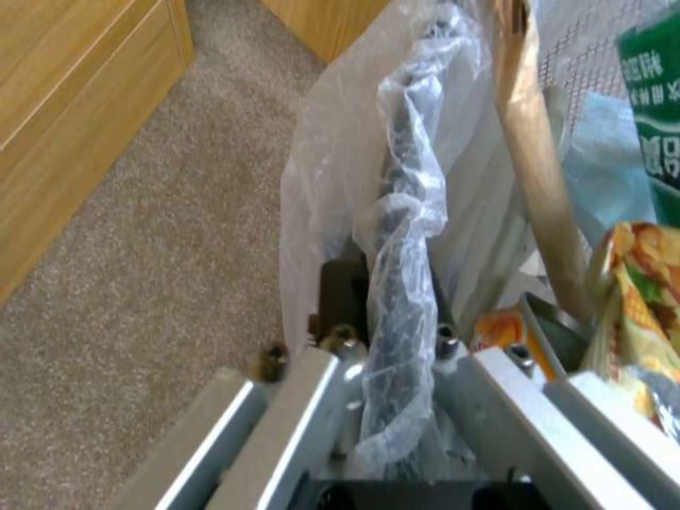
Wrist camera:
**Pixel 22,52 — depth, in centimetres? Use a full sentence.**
From the viewpoint of this photo, pixel 22,52 is 23.2 cm away.

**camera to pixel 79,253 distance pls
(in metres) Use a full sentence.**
The z-distance from the camera to pixel 79,253 is 0.297 m.

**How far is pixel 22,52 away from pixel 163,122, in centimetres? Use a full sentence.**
The distance of pixel 22,52 from pixel 163,122 is about 11.3 cm.

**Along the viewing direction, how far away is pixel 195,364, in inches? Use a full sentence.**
The range from the camera to pixel 195,364 is 11.4 in.

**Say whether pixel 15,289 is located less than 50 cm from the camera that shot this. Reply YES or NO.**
YES.

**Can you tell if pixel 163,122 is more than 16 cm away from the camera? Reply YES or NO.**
YES.

